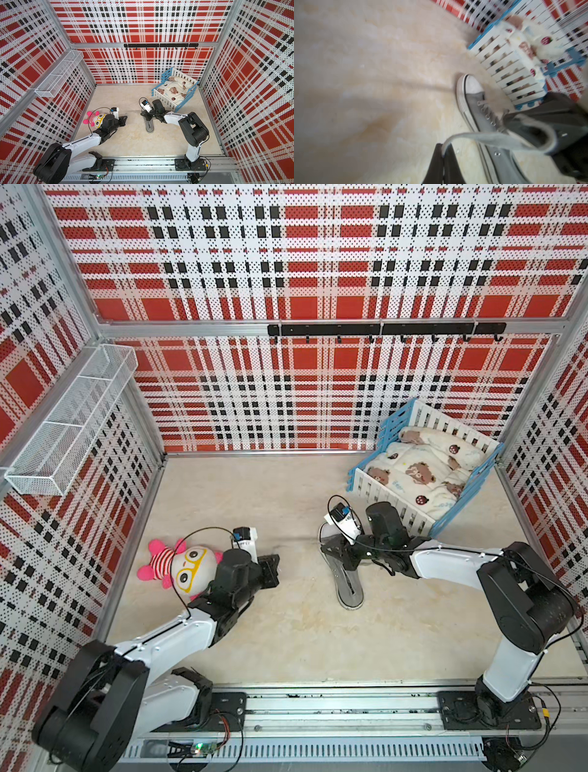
Can you tell how far pixel (487, 27) is from the camera (millimeters)? A rough figure will do.
317mm.
I need to know which is nearer the camera, pixel (431, 176) or pixel (460, 5).
Pixel (431, 176).
From where this photo was taken, how far away is pixel (407, 168) (millimeters)? A rough figure will do.
149mm.
Could you estimate how far pixel (340, 148) is from the camera (millimeters)? A rough figure will do.
122mm.
distance camera pixel (341, 44)
Answer in millimeters. A rough figure will do.
165mm.
